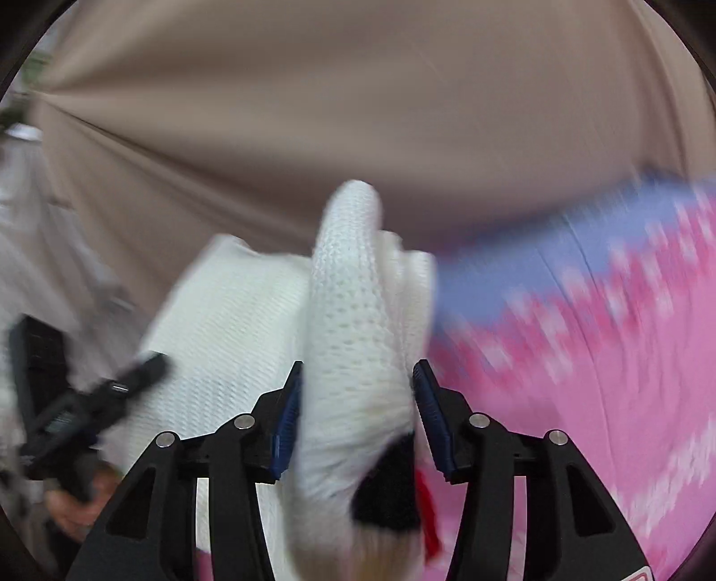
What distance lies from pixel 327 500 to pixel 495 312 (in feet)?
1.124

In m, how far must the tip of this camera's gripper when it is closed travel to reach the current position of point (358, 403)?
0.031

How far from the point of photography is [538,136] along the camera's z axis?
296 mm

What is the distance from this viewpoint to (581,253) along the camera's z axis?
306mm

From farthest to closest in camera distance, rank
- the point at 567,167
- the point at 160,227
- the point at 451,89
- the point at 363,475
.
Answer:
the point at 160,227 → the point at 567,167 → the point at 451,89 → the point at 363,475

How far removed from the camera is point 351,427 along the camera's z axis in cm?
9.4

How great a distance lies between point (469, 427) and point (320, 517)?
0.066 metres

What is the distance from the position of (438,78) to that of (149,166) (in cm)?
58.1

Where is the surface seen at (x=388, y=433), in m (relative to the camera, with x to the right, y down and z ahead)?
(0.011, 0.049, 0.096)

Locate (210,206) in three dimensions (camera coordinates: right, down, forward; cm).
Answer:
(-32.0, -20.7, 51.4)

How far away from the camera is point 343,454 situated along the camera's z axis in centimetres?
9.1

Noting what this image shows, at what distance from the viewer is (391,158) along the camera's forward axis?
1.258 feet

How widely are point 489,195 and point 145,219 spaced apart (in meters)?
0.779

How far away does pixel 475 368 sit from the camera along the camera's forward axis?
1.064 feet

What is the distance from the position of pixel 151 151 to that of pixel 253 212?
0.917 feet

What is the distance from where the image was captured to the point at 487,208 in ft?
1.394

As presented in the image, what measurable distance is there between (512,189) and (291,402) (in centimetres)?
46.7

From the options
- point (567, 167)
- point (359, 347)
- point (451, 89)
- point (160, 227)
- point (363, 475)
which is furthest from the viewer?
point (160, 227)

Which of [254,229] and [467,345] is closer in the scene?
[467,345]

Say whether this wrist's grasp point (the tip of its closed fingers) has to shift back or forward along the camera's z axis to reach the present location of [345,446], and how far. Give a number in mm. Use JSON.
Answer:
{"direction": "back", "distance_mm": 38}

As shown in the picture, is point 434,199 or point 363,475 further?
point 434,199

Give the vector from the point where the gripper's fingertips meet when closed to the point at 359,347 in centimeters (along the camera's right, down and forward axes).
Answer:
(-0.1, -1.8, -1.8)

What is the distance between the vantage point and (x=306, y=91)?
12.17 inches

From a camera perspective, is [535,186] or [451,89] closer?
[451,89]

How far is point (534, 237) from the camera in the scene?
37.1cm

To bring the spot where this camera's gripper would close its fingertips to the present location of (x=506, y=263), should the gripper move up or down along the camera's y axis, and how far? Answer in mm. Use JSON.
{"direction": "up", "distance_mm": 96}

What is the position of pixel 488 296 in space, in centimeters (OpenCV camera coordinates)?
(19.0, -0.8, 37.6)
